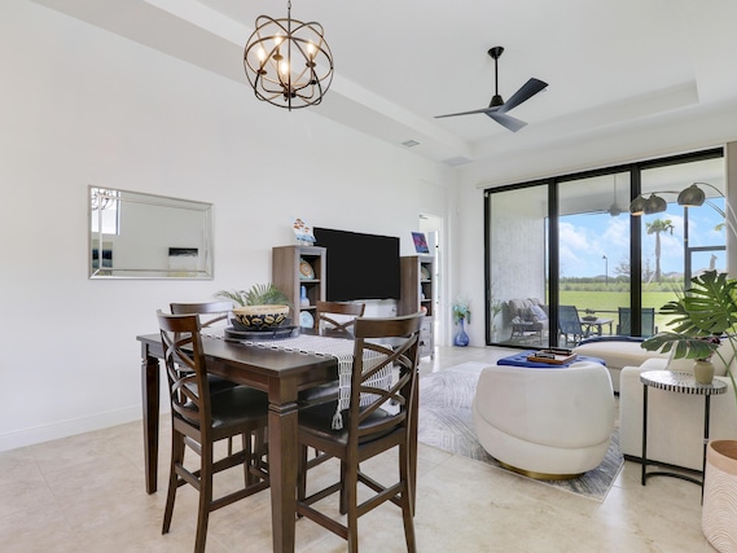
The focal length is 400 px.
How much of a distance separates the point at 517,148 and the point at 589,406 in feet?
16.2

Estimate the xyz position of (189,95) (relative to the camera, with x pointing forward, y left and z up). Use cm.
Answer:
(367, 165, 167)

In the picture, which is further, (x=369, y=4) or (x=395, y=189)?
(x=395, y=189)

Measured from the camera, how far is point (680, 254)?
534 centimetres

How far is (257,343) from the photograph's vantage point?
190 cm

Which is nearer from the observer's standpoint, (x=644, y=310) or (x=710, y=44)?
(x=710, y=44)

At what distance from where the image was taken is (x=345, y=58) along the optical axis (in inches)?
157

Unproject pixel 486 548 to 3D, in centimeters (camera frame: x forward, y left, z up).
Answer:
(177, -51, -117)

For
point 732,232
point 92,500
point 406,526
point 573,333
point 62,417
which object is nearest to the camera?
point 406,526

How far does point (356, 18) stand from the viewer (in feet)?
11.1

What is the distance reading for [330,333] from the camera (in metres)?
2.56

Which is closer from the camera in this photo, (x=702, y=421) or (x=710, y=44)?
(x=702, y=421)

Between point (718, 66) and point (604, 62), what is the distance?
92 cm

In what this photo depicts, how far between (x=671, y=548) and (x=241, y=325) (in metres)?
2.19

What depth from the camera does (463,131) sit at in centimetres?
612

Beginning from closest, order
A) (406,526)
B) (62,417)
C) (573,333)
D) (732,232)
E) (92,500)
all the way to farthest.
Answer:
(406,526) → (92,500) → (62,417) → (732,232) → (573,333)

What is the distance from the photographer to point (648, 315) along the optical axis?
5.60 metres

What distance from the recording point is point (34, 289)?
2806 mm

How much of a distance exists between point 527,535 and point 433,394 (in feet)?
7.45

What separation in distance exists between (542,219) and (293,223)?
161 inches

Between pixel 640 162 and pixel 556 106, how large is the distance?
147 centimetres

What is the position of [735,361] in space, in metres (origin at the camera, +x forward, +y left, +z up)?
(2.58, -2.26, -0.53)

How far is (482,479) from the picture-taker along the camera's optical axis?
238 centimetres
